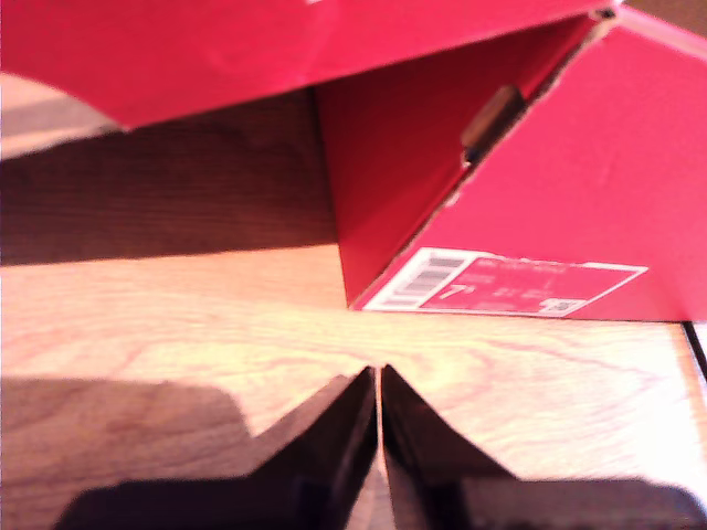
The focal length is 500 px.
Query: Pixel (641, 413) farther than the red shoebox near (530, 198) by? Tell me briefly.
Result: Estimated 9.3 cm.
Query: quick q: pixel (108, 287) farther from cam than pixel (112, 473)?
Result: yes
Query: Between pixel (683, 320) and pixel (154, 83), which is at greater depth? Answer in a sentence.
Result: Pixel (683, 320) is further.
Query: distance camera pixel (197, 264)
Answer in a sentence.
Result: The camera is 16.1 cm from pixel (197, 264).
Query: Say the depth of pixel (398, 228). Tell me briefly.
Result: About 13.9 cm.
